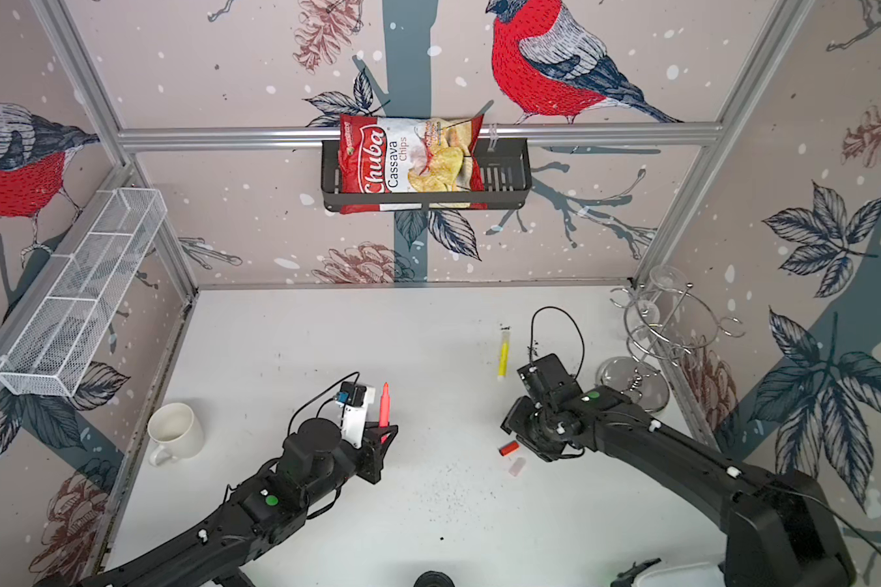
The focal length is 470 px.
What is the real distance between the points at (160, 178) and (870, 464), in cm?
134.6
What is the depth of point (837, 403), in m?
0.71
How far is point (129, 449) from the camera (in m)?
1.00
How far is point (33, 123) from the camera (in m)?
0.76
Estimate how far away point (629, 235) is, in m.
1.17
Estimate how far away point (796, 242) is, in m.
0.77
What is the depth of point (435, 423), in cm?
98.3
